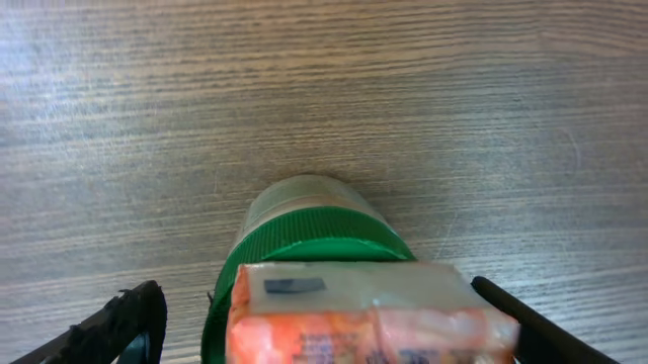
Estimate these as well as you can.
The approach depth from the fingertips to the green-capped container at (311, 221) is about 6 millimeters.
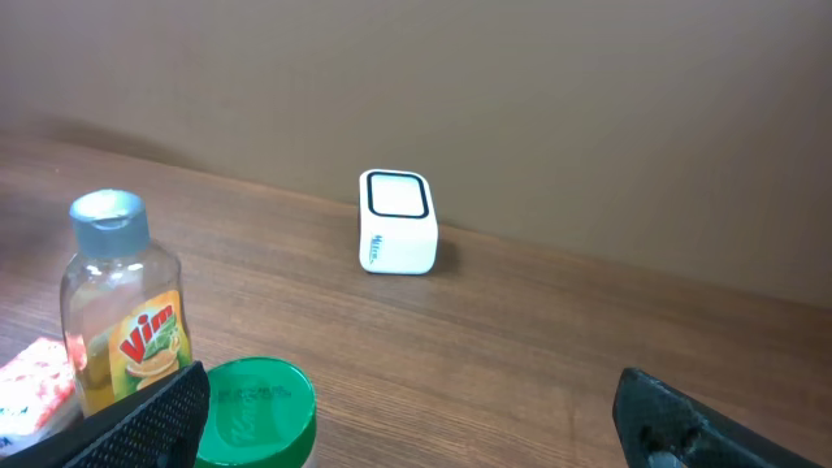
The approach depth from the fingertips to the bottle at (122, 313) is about 105 millimeters.
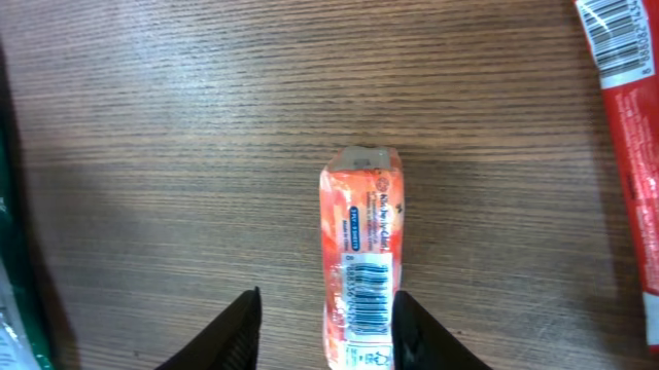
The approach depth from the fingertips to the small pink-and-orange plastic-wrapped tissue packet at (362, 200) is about 16 millimeters.
